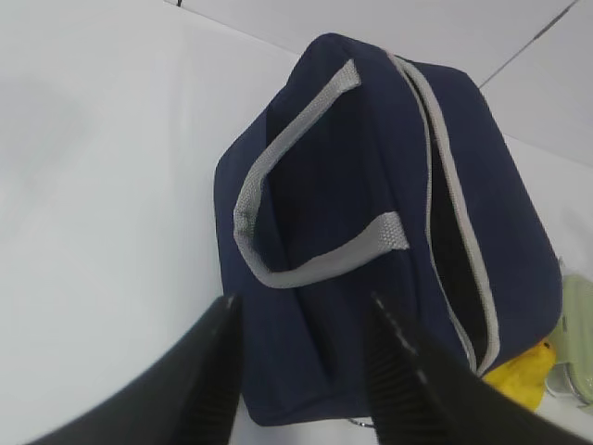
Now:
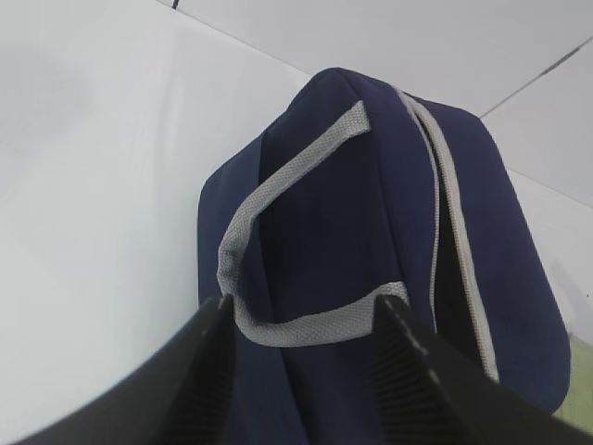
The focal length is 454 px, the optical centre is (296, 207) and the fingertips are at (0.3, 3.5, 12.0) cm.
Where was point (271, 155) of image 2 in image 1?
[275, 124]
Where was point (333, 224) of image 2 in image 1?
[334, 173]
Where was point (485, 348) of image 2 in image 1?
[477, 271]
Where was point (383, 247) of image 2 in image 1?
[378, 185]
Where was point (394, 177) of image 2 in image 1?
[385, 124]
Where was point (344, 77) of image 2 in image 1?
[335, 40]
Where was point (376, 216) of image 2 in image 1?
[371, 160]
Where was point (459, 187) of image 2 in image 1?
[447, 132]
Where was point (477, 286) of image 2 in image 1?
[469, 220]
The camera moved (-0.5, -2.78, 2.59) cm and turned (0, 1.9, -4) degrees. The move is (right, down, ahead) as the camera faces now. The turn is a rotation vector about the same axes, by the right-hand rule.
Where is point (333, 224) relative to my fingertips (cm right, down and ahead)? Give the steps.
Same point in image 1: (334, 173)
Lens distortion: small
Corrected for the turn = (334, 173) rotated by (0, -1.9, 4) degrees = (321, 175)
Shift in y = 175 - 224 = -49 px
Pixels from centre = 175 - 207 = -32 px
Depth = (focal length · move down - pixels from centre · move ahead) / shift = (454 · (-2.78) - (-32) · 2.59) / (-49) = (-1262.12 - (-82.88)) / (-49) = -1179.24 / (-49) = 24.1 cm
Right of the camera = (x - centre x) · depth / focal length = (333 - 296) · 24.1 / 454 = 2.0 cm
Down from the camera = (y - centre y) · depth / focal length = (224 - 207) · 24.1 / 454 = 0.9 cm
From the fingertips = (right, down, depth) - fingertips = (2.0, 0.9, 24.1) - (0.3, 3.5, 12.0) = (1.7, -2.6, 12.1) cm
Between the fingers? no
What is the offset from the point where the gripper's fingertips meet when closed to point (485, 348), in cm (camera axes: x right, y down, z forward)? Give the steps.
Same point in image 1: (477, 271)
Lens distortion: small
Corrected for the turn = (477, 271) rotated by (0, -1.9, 4) degrees = (455, 282)
Shift in y = 282 - 348 = -66 px
Pixels from centre = 282 - 207 = 75 px
Depth = (focal length · move down - pixels from centre · move ahead) / shift = (454 · (-2.78) - 75 · 2.59) / (-66) = (-1262.12 - 194.25) / (-66) = -1456.37 / (-66) = 22.1 cm
Right of the camera ≈ 9.0 cm
Down from the camera ≈ 6.7 cm
From the fingertips = (right, down, depth) - fingertips = (9.0, 6.7, 22.1) - (0.3, 3.5, 12.0) = (8.7, 3.2, 10.1) cm
Between the fingers? no
